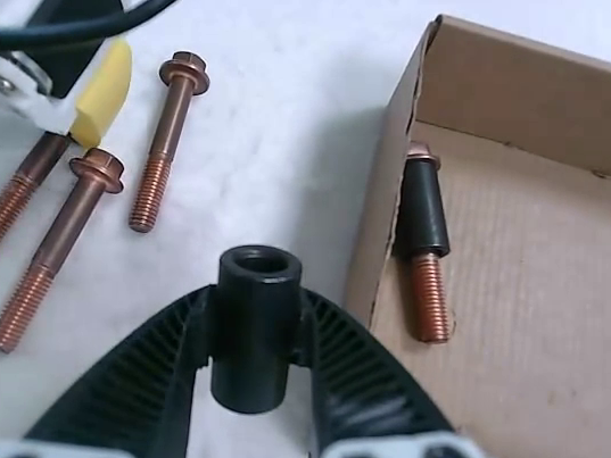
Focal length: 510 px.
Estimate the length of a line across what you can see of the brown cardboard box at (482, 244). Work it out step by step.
True size ≈ 14.4 cm
Opposite edges: (482, 27), (482, 444)
Size in the image = 444 - 27 = 417 px
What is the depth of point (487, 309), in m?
0.20
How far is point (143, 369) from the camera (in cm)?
9.9
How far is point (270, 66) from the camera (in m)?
0.24
